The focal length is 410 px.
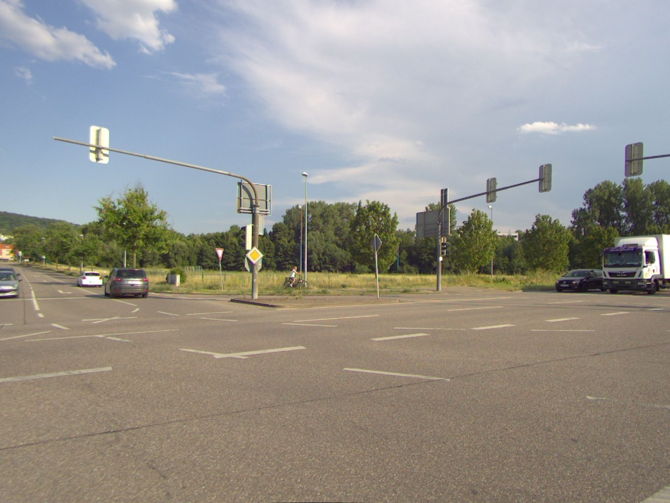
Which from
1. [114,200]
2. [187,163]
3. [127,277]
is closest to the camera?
[187,163]

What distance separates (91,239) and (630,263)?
207 ft

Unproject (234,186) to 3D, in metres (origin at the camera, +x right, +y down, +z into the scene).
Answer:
(-4.65, -2.88, 18.96)

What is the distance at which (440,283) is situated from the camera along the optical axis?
94.2ft

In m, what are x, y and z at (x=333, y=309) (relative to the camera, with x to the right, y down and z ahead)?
(-0.07, 1.80, 13.13)

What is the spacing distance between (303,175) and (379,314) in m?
19.1

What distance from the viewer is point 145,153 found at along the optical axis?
16405mm

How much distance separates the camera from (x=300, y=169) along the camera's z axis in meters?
28.7

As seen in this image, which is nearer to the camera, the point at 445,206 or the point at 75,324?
the point at 75,324

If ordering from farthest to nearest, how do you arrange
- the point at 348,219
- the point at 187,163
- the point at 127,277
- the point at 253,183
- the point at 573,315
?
the point at 348,219 → the point at 127,277 → the point at 253,183 → the point at 187,163 → the point at 573,315

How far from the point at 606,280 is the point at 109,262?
1934 inches

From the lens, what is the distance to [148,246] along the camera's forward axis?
41.0 meters

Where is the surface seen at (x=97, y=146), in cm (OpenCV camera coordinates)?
(-913, -388, 1549)

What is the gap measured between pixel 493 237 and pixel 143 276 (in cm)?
4400

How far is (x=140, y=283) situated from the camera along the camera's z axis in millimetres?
20845

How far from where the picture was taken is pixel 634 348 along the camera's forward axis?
273 inches

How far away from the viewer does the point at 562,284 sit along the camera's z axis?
2766cm

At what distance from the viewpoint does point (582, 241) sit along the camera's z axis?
68.0 m

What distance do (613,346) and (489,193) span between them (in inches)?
719

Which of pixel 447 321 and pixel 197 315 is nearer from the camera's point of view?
pixel 447 321

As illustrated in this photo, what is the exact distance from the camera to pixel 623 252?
26.2 meters

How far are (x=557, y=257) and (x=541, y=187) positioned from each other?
4207cm

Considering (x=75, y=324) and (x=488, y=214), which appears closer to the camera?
(x=75, y=324)
